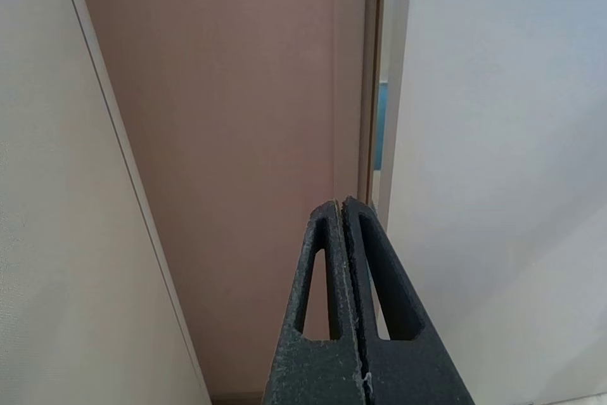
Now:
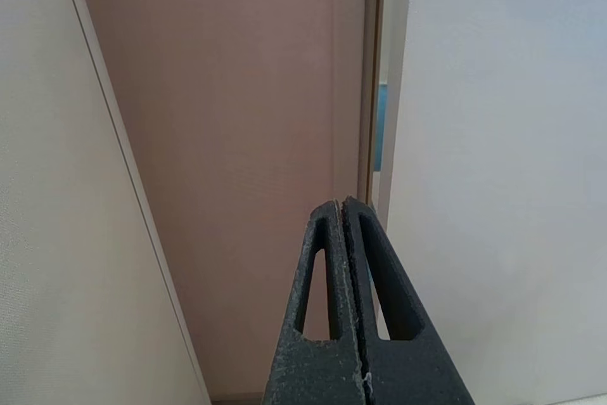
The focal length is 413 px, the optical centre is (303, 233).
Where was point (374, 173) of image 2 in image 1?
[374, 172]
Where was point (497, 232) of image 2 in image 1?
[498, 231]
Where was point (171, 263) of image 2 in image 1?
[171, 263]
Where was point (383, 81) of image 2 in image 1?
[383, 80]
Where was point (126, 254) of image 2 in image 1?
[125, 254]
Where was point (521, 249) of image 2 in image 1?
[522, 248]
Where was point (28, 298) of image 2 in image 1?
[27, 298]
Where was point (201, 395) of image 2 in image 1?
[201, 394]
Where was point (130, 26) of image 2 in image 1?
[129, 25]
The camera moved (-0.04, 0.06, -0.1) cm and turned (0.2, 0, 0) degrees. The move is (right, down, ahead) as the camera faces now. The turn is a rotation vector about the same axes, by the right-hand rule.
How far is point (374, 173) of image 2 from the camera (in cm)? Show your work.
Match in image 1: (374, 172)
Lens distortion: small
Without the rotation = (374, 172) rotated by (-0.2, 0, 0) degrees = (374, 173)
Shift in x = 374 - 374 = 0 px, too small to triangulate
Depth by eye ≈ 46.8 cm
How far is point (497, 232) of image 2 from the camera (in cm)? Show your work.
Match in image 1: (498, 231)
Lens distortion: small
Without the rotation = (498, 231) rotated by (-0.2, 0, 0) degrees = (498, 232)
Shift in x = 498 - 497 = 1 px, too small to triangulate
Depth by eye ≈ 53.8 cm
